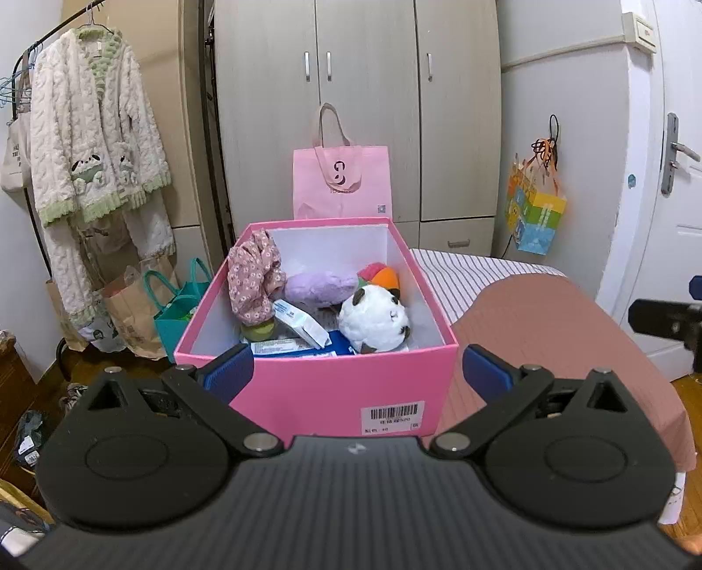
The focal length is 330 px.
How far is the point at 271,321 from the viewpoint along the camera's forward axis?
0.36m

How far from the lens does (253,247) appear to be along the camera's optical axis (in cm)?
34.4

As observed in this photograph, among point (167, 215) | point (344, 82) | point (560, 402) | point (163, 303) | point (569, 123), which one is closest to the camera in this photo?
point (560, 402)

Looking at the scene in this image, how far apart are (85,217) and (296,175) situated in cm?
68.8

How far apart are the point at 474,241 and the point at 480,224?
80mm

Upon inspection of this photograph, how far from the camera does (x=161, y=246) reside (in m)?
1.15

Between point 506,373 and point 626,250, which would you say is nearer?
point 506,373

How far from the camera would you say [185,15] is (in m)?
0.85

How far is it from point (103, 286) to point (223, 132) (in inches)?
36.94

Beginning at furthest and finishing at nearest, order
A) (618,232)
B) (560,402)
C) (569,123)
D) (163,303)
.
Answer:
1. (163,303)
2. (569,123)
3. (618,232)
4. (560,402)

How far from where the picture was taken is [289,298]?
1.217 feet

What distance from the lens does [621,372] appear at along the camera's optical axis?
0.961ft

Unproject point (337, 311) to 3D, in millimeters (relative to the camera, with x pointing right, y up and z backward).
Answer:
(-19, -45, -367)

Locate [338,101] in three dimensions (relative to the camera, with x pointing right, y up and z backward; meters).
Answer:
(-0.056, 0.571, -0.995)

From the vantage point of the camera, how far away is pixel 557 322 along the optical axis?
0.40 m

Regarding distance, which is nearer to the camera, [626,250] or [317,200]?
[626,250]

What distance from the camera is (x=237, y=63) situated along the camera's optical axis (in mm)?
884

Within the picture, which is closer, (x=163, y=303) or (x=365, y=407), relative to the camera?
(x=365, y=407)

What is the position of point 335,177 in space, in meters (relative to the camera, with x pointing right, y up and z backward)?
(-0.060, 0.298, -1.012)

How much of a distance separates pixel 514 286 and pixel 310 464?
0.52 metres

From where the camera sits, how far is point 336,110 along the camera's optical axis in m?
1.01

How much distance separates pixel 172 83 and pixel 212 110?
0.22 metres

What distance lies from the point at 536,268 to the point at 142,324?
118.2 centimetres
